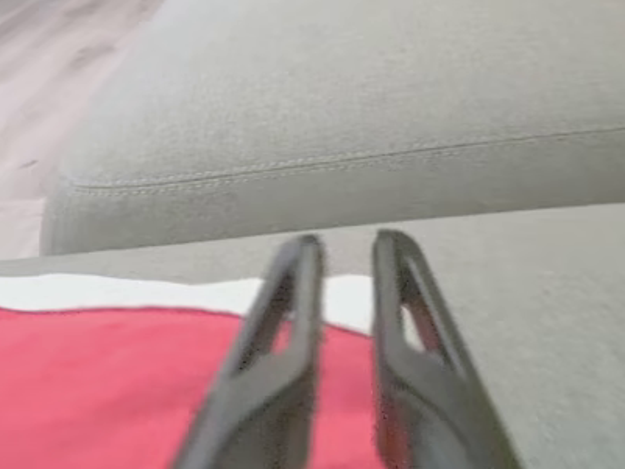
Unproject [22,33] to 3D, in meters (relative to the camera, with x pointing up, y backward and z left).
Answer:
(0.592, -2.256, 0.852)

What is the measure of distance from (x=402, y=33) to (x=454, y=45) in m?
0.05

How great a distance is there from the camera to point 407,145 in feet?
1.68

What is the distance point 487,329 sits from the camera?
272mm

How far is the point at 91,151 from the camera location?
0.57 m

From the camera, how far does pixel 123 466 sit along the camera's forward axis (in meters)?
0.18

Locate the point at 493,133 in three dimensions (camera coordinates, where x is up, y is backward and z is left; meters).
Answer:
(0.068, -0.508, -0.121)

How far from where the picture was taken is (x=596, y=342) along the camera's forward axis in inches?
10.17

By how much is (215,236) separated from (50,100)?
4.326 ft

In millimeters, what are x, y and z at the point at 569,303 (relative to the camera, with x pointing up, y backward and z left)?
(-25, -281, -95)

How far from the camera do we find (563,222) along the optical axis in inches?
13.68

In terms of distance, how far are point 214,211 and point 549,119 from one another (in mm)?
234

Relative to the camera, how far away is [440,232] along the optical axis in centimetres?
35.6

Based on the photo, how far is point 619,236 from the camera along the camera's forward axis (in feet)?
1.07

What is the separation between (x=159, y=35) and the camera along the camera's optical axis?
2.451ft
